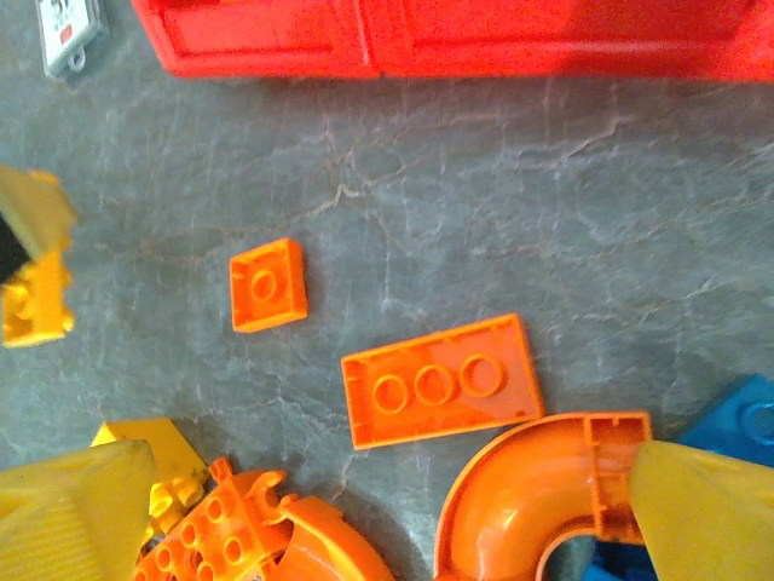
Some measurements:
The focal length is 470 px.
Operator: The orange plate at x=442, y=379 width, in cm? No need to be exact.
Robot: 3 centimeters.
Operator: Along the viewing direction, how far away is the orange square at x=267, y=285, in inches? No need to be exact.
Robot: 8 inches.
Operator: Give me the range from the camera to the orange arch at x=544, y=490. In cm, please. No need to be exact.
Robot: 13 centimeters.
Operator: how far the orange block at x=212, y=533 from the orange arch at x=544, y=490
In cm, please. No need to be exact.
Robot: 12 centimeters.
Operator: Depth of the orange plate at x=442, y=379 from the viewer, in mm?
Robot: 155 millimeters.
